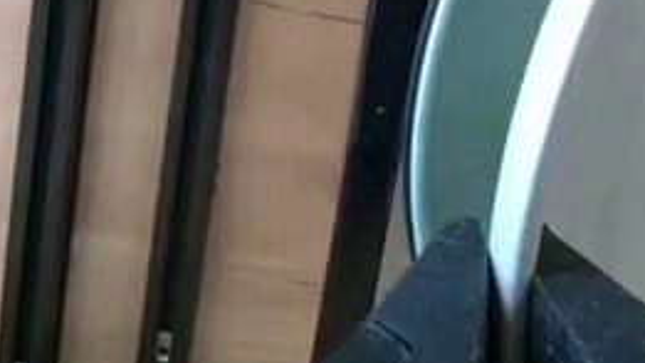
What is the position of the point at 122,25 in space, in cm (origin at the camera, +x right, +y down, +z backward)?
(-8.0, -6.4, -33.6)

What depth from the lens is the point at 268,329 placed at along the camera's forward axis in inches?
14.40

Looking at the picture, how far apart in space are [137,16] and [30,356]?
149 mm

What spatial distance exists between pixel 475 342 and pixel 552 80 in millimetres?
31

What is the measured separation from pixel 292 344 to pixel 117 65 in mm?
142

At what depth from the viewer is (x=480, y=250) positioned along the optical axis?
3.65 inches

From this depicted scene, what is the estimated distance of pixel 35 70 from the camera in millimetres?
329

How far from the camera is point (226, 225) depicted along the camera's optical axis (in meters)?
0.355

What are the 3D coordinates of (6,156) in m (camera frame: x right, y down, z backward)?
(-0.128, -0.011, -0.347)

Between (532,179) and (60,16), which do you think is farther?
(60,16)

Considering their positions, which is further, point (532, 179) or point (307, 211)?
point (307, 211)

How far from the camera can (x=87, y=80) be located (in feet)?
1.116

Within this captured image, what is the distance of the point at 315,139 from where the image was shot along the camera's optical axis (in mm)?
347

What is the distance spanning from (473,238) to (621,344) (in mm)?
31

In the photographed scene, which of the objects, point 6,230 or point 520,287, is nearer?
point 520,287

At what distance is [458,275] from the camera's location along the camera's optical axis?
0.086 metres

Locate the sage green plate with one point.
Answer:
(463, 114)

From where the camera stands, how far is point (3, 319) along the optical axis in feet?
1.155
